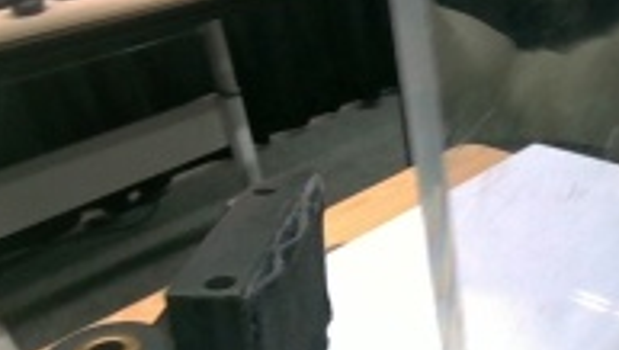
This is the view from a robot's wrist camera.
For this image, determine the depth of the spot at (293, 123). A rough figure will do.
9 feet

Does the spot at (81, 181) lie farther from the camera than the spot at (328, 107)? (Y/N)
N

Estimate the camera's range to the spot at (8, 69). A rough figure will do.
4 feet

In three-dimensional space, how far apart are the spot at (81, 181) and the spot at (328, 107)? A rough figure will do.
4 feet

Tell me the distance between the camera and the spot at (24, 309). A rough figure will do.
6 feet

